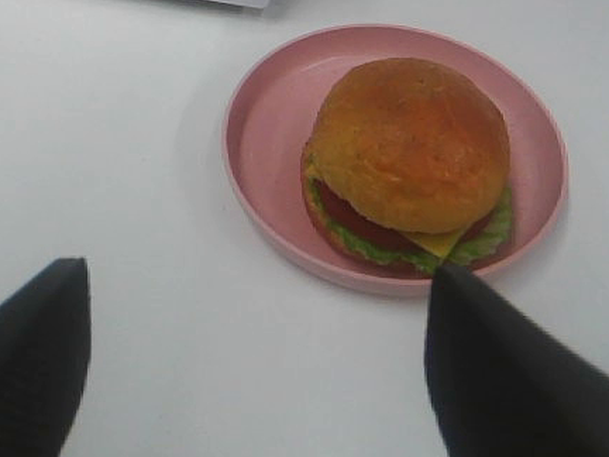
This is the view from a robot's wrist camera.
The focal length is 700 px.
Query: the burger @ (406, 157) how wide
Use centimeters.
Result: Approx. 11.5 centimeters.
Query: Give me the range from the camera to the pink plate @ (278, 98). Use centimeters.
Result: Approx. 47.1 centimeters.
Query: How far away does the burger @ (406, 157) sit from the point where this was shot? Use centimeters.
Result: Approx. 33.9 centimeters.
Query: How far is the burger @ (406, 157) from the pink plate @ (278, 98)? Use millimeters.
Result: Approx. 148 millimeters.
